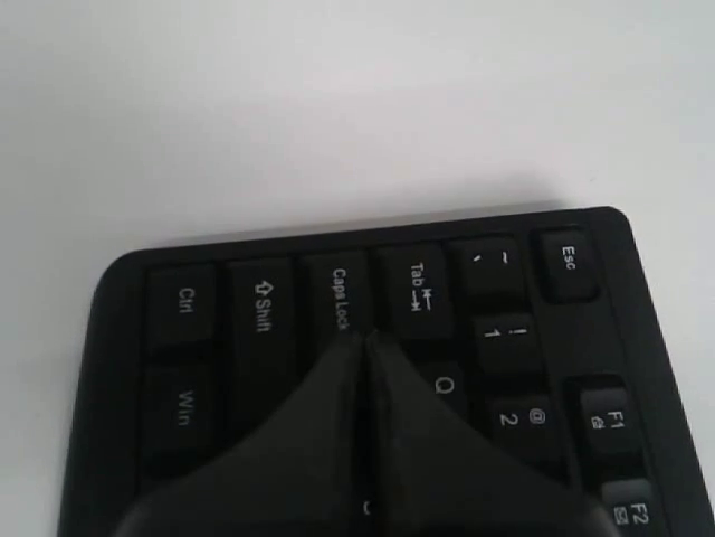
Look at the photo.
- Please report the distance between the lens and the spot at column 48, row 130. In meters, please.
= 0.165
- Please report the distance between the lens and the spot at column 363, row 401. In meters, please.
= 0.100
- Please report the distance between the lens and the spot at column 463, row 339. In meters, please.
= 0.129
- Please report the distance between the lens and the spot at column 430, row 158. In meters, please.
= 0.164
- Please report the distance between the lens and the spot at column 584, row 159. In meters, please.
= 0.164
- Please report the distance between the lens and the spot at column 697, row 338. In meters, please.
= 0.147
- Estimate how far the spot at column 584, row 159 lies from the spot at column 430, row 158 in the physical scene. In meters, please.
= 0.046
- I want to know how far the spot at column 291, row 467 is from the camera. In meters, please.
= 0.064
